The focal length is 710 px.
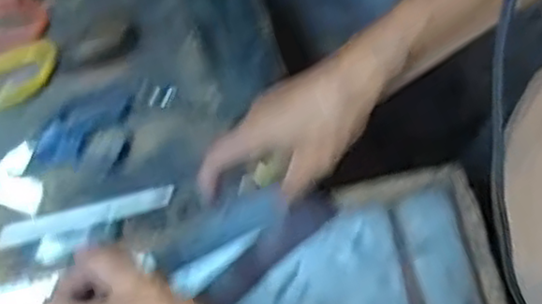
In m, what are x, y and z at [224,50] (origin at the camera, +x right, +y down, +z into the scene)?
(-0.043, -0.092, 0.646)

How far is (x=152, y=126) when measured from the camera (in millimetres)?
619

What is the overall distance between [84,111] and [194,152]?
0.338ft

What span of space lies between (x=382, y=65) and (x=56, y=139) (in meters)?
0.295

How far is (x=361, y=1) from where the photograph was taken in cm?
119.3

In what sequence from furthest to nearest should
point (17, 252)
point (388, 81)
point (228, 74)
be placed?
point (228, 74), point (17, 252), point (388, 81)

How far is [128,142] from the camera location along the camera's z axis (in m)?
0.611

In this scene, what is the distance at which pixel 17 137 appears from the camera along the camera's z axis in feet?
2.053

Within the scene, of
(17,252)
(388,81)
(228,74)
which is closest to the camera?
(388,81)

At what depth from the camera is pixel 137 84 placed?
630mm

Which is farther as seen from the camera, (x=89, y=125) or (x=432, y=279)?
(x=89, y=125)

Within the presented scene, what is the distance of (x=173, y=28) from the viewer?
2.154ft

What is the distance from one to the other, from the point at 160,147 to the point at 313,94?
179 millimetres

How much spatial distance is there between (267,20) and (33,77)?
21.9cm

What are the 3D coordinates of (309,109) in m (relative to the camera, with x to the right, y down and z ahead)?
(0.026, -0.029, 0.488)

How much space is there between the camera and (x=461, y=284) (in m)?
0.521

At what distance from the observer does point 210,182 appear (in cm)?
50.8

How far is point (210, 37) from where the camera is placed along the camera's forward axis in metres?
0.648

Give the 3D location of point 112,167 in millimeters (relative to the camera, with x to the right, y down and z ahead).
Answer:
(-135, 14, 603)

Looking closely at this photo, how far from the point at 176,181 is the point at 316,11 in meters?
0.641

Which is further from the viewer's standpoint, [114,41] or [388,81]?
[114,41]

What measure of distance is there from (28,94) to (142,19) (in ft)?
0.413

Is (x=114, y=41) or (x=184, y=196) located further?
(x=114, y=41)
